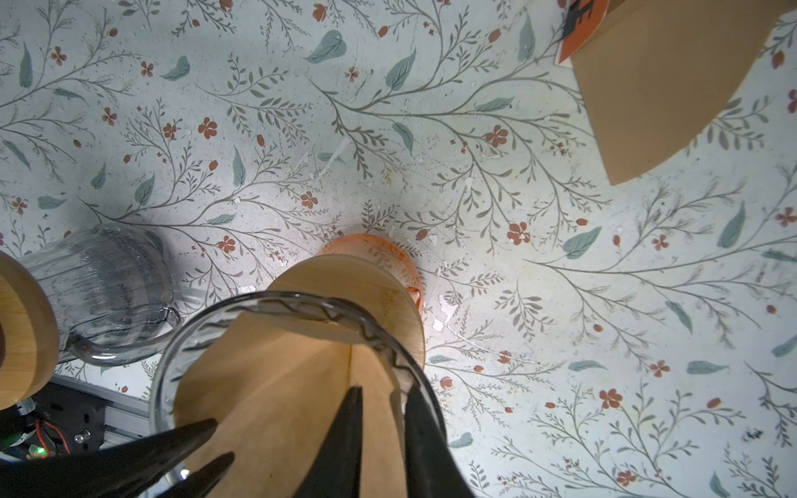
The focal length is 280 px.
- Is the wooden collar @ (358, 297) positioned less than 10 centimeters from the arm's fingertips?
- yes
